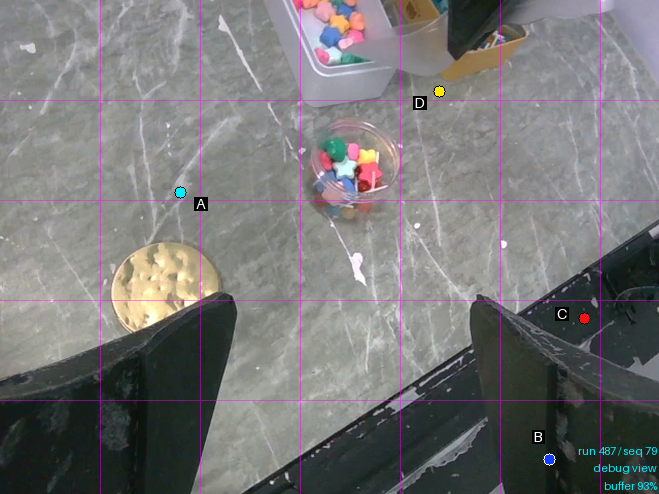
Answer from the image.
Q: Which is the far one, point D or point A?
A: Point D
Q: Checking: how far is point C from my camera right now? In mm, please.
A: 480 mm
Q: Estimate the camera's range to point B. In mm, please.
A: 81 mm
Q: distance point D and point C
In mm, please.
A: 317 mm
